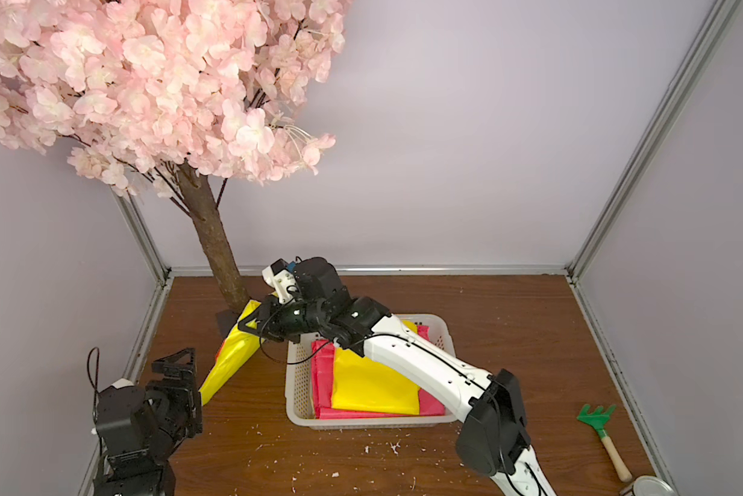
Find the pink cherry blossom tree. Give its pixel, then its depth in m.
(203, 82), 0.513 m
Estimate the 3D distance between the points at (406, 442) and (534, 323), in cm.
47.3
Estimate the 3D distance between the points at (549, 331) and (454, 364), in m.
0.631
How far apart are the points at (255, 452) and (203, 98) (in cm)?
67.7
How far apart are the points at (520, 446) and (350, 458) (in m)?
0.385
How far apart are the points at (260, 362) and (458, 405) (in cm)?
58.7
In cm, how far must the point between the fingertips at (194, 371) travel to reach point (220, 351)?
6.7
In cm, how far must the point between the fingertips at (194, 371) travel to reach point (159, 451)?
18.3
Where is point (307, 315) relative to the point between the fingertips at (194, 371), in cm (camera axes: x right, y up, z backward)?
19.6, 9.5, 2.1
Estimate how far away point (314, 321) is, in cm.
71.1
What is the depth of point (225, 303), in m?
1.019
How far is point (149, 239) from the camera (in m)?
1.162
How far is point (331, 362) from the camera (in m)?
0.937
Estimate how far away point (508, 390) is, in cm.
57.0
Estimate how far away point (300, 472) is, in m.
0.879
